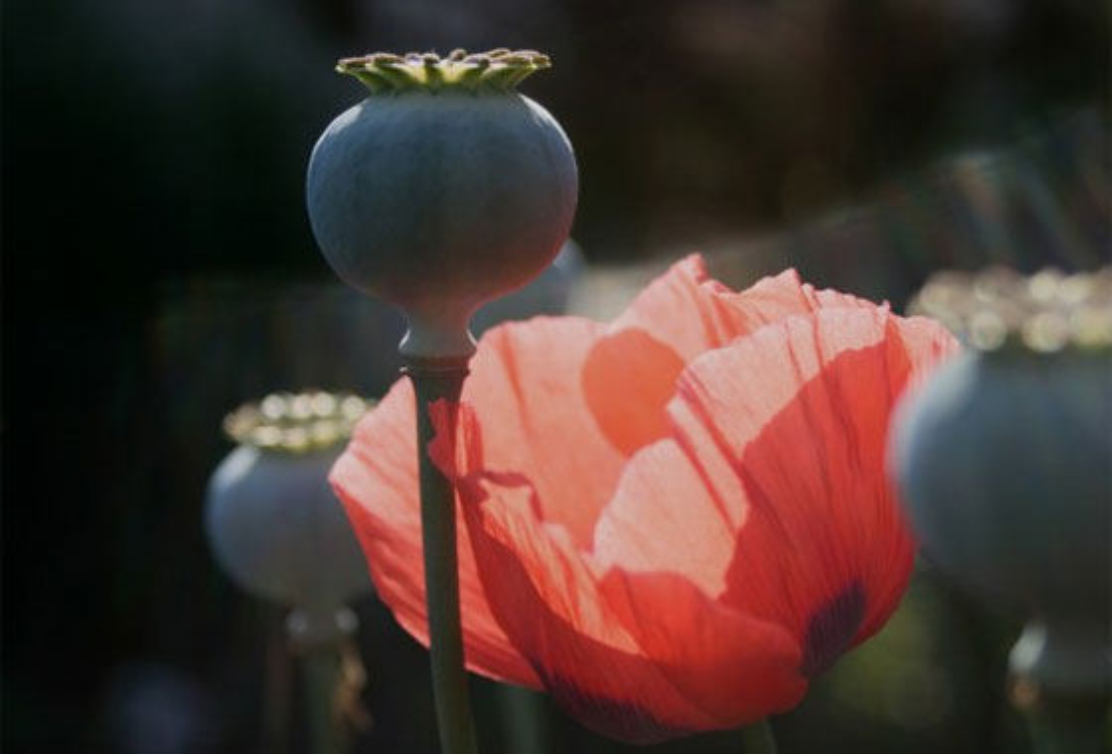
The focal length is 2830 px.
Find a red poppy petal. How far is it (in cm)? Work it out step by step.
Pixel: (614, 620)
Endpoints: (431, 449), (753, 719)
Apparent span = √((753 - 431)² + (719 - 449)²) = 420 px
True span ≈ 6.8 cm
Distance from the camera = focal length · true span / apparent span = 2830 · 6.8 / 420 = 45.8 cm
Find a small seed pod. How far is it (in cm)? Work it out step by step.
Pixel: (441, 189)
Endpoints: (414, 356), (465, 54)
Apparent span = √((465 - 414)² + (356 - 54)²) = 306 px
True span ≈ 4.6 cm
Distance from the camera = focal length · true span / apparent span = 2830 · 4.6 / 306 = 42.5 cm
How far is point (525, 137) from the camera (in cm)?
42.5
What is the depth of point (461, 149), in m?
0.42
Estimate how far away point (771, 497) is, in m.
0.45
